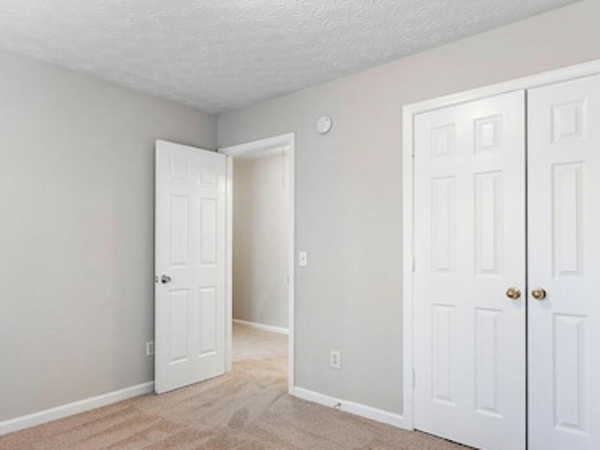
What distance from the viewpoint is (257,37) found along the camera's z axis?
2.63 metres

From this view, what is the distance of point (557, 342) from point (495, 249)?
58cm

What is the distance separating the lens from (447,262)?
2881 mm

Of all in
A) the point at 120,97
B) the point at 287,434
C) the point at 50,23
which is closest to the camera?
the point at 50,23

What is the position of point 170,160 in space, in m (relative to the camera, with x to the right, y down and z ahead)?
(-1.13, -0.55, 3.54)

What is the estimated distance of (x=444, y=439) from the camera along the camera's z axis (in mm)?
2805

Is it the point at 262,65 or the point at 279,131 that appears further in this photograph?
the point at 279,131

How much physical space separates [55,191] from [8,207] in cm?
34

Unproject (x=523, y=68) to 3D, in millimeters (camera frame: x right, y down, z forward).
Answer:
(1214, -869, 2693)

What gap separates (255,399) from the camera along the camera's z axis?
131 inches

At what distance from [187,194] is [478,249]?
7.44 ft

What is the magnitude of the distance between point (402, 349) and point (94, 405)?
7.39ft

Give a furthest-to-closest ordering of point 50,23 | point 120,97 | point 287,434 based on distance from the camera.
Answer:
1. point 120,97
2. point 287,434
3. point 50,23

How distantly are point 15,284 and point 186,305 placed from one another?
1422 mm

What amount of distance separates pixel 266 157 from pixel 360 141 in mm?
3339

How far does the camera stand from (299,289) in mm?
3523

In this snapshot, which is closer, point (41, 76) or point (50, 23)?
point (50, 23)

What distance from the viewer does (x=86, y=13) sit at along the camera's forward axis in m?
2.22

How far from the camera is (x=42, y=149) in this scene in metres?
2.73

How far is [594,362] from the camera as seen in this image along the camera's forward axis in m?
2.47

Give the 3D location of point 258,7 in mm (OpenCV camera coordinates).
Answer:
(-238, -1141, 2301)

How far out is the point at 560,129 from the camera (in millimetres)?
2589

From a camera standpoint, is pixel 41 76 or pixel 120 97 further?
pixel 120 97
